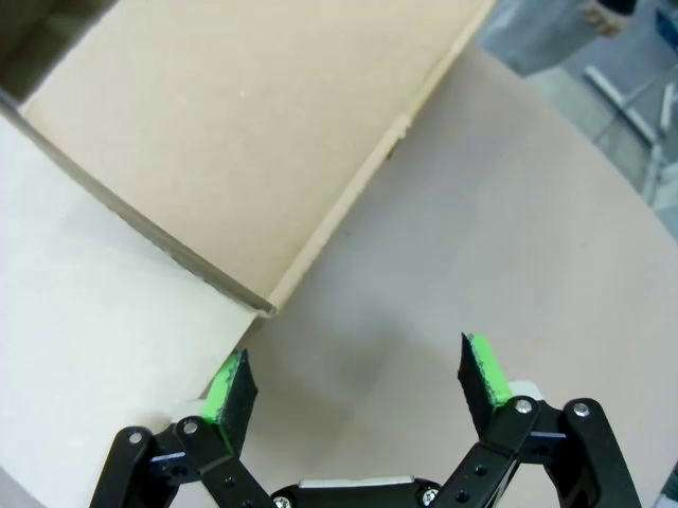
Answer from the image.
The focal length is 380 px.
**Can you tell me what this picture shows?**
A black two-fingered gripper with green on its fingertips is held over a pale table, near the corner of an open cardboard box.

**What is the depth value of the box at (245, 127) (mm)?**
Maybe 135 mm.

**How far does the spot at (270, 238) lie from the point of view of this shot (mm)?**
Somewhere near 132 mm.

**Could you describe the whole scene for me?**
A tan cardboard box, open towards the camera, fills much of the upper left and sits on a light-coloured table with a curved edge. The two black arms of a gripper reach in from the bottom, spread apart with green patches on their tips. Beyond the table, at the upper right, there is a blurry floor with some pale bars and part of what looks like a person's foot or hand.

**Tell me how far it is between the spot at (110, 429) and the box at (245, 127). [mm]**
Estimated: 126 mm.

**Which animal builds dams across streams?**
The beaver

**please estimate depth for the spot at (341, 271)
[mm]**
Somewhere near 257 mm.

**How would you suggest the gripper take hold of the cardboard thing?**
Pinch one of its thin upright walls gently, so the cardboard doesn't crush.

